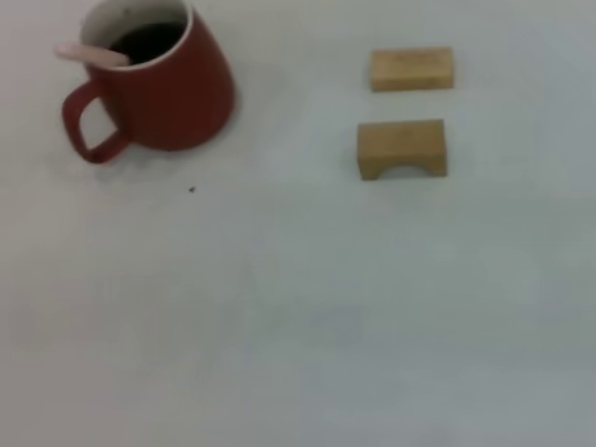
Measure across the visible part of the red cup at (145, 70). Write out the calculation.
Actual size ~ 9.7 cm
Endpoints: (88, 80), (225, 58)
Apparent size = sqrt((225 - 88)**2 + (80 - 58)**2) = 139 px
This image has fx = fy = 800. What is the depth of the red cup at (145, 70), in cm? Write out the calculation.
Depth = focal length * actual size / apparent size = 800 * 9.7 / 139 = 55.8 cm
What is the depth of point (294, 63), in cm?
63.9
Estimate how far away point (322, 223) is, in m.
0.566
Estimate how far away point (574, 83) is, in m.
0.612
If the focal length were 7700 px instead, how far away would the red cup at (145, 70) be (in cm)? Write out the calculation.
Depth = focal length * actual size / apparent size = 7700 * 9.7 / 139 = 537.3 cm
